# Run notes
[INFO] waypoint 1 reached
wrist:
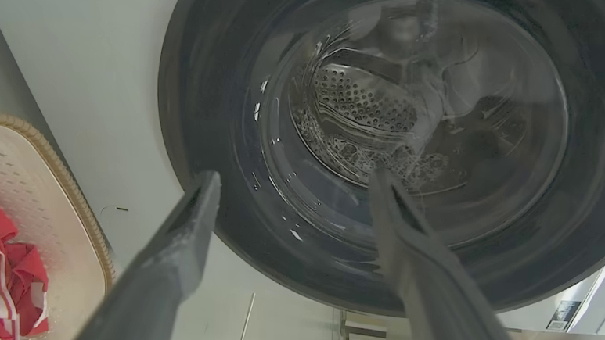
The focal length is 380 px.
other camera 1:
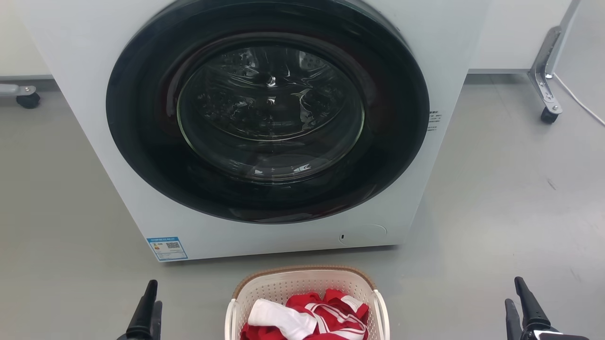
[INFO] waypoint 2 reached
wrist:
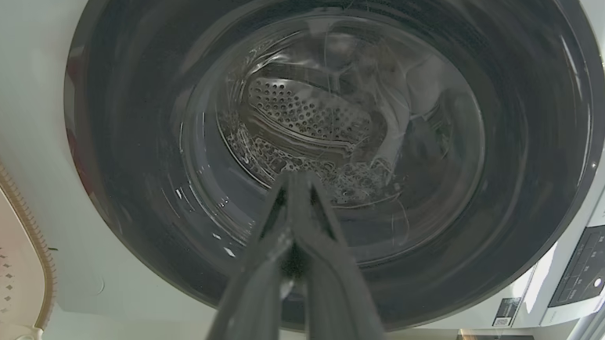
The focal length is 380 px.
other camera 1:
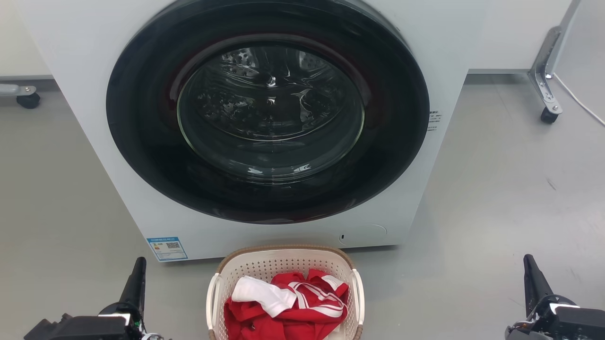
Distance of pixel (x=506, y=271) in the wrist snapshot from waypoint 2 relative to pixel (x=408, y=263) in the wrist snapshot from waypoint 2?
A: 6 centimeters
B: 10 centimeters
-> B
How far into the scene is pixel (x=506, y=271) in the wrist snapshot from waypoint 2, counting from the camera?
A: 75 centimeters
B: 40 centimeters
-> B
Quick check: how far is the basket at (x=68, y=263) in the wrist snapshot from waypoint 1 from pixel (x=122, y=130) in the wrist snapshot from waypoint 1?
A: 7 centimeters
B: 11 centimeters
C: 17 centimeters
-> C
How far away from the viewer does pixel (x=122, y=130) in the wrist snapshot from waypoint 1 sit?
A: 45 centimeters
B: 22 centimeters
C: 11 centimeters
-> A
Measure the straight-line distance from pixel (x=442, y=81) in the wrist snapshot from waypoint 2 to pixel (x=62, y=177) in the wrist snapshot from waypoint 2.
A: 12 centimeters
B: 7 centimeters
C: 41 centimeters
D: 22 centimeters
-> C
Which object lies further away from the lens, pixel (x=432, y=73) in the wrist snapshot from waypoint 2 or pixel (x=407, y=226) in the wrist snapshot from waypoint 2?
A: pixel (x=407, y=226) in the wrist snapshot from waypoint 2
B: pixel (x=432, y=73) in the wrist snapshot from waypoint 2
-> A
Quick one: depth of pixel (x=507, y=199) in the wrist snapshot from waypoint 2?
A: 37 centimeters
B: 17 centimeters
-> A
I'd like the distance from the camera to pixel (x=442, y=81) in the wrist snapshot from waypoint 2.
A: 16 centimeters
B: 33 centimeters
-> B
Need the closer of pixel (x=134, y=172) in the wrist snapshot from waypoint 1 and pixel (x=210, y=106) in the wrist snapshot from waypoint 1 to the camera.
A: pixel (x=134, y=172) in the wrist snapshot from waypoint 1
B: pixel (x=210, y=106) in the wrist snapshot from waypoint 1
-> B
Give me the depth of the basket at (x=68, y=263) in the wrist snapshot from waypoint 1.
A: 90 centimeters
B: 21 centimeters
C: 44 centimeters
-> C
